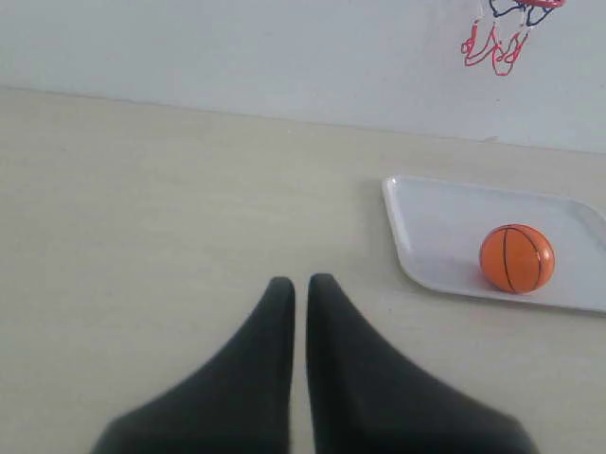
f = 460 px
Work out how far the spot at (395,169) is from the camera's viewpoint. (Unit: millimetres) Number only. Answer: 609
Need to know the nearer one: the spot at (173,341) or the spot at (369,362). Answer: spot at (369,362)
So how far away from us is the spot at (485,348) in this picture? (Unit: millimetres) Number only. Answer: 368
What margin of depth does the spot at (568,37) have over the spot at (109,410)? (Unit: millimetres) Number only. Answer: 346
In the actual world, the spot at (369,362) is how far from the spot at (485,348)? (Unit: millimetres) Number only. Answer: 331
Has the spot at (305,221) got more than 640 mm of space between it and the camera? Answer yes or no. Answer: No
